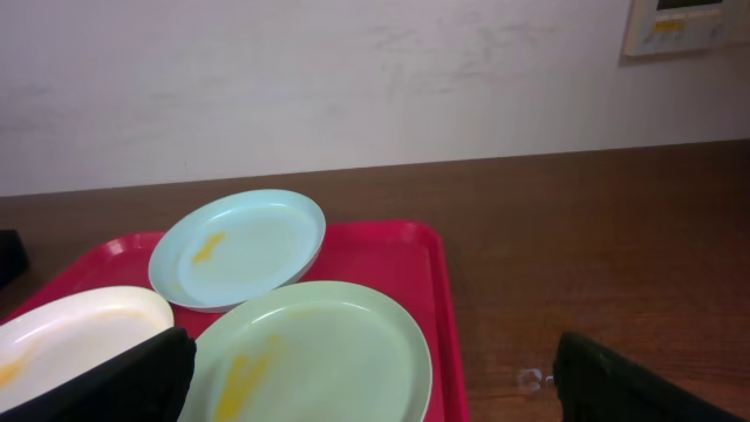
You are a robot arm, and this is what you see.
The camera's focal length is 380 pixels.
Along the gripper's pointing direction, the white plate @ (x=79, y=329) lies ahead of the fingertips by 20 cm.
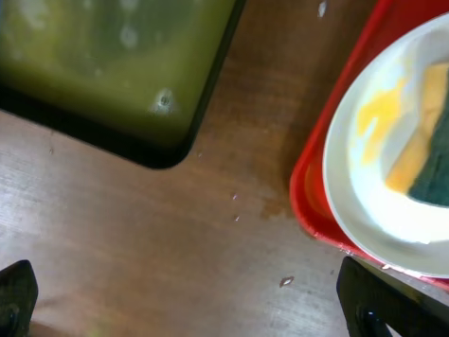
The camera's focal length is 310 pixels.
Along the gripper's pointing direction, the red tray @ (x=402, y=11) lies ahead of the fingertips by 16 cm.
